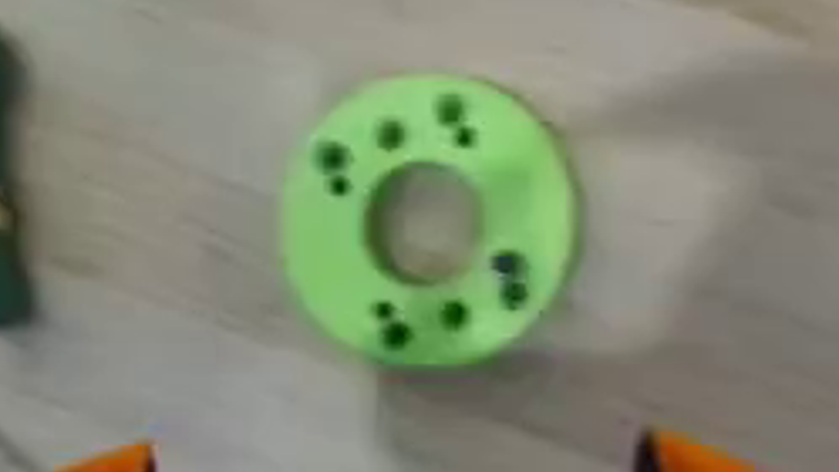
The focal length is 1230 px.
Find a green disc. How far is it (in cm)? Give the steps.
Position in the image: (443, 123)
Edges: (284, 220), (574, 220)
Apparent span = 574 - 284 = 290 px
True span ≈ 8.7 cm
Depth = focal length · true span / apparent span = 1230 · 8.7 / 290 = 36.9 cm
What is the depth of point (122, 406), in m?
0.418
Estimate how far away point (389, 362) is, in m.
0.378
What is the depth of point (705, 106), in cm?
36.6
